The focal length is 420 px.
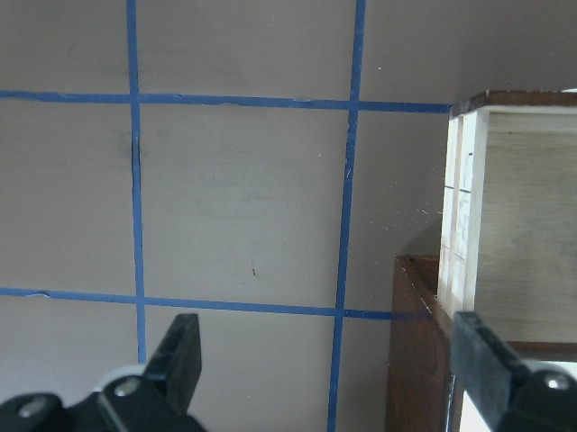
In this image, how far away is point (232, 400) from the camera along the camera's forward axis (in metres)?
0.52

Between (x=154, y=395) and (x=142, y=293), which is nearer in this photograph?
(x=154, y=395)

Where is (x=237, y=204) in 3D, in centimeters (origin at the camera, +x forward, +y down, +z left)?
(47.5, -1.2, 6.6)

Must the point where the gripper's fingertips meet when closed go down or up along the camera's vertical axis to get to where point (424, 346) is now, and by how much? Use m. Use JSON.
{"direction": "down", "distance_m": 0.069}

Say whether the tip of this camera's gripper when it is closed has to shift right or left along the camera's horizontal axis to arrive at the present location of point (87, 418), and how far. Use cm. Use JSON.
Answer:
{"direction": "left", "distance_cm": 5.9}

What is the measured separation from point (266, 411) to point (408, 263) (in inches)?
10.20

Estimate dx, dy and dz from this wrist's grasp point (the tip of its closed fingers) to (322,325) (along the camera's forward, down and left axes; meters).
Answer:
(0.337, 0.091, -0.020)

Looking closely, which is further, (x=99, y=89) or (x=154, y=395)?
(x=99, y=89)

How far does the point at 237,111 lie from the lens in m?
0.46

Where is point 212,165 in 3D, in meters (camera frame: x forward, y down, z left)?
(0.469, -0.055, 0.093)

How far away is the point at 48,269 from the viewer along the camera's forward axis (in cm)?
50.4

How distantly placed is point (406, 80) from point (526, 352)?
0.28m

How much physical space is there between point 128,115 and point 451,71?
0.35m

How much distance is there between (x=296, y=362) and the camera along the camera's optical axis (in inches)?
19.95

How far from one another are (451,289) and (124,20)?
1.374ft

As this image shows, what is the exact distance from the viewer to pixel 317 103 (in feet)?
1.48

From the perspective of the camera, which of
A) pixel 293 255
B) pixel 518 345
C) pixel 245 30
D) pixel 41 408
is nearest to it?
pixel 41 408

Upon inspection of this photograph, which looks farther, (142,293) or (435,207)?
(142,293)

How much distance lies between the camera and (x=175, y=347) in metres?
0.12

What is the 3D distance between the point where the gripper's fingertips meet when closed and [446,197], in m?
0.23

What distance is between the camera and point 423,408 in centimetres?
34.4

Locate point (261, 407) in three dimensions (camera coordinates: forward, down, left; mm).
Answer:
(521, 238, 42)

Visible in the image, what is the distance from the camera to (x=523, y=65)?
431mm

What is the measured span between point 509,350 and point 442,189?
36.5cm

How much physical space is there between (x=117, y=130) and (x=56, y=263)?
0.18m

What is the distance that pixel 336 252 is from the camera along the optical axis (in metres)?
0.48

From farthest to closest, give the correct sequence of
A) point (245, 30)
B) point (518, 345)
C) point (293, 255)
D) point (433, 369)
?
1. point (293, 255)
2. point (245, 30)
3. point (518, 345)
4. point (433, 369)
